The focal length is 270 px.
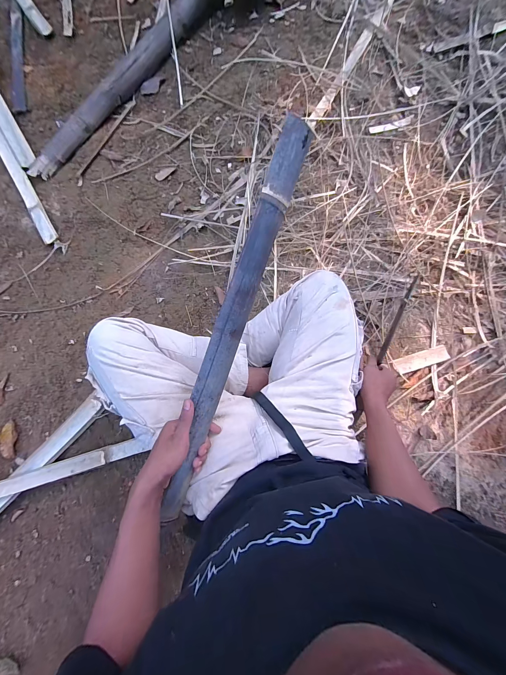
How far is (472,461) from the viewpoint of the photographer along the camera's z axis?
2.332 ft

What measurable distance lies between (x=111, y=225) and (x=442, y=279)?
98.4 cm

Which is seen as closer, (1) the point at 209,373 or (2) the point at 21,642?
(1) the point at 209,373

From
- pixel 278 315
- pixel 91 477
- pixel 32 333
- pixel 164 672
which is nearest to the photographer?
pixel 164 672

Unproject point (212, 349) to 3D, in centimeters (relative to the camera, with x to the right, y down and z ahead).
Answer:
(-6.4, 2.0, 42.8)

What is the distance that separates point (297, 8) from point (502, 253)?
1.06 metres

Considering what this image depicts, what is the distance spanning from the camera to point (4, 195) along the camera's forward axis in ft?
2.86

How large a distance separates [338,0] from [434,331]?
1.14 m

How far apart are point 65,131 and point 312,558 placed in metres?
1.25

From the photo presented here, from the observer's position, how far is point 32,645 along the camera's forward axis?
2.198ft

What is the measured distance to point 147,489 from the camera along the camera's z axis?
0.38 m

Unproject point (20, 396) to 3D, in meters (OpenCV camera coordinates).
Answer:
(-0.664, 0.168, 0.768)

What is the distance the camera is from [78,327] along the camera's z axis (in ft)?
2.60

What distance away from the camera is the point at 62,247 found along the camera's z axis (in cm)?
83.6

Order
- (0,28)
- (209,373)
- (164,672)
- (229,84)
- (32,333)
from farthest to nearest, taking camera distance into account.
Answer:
(0,28)
(229,84)
(32,333)
(209,373)
(164,672)

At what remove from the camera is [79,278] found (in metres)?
0.81

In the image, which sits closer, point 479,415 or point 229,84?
point 479,415

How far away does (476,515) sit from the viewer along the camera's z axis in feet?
2.28

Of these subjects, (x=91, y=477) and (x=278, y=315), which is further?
(x=91, y=477)

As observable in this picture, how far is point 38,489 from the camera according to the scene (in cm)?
72.9

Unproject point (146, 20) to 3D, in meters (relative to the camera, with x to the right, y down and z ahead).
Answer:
(-0.386, -1.147, 0.972)

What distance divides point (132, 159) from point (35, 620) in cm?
132.0

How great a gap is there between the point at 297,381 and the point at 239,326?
17.0 centimetres
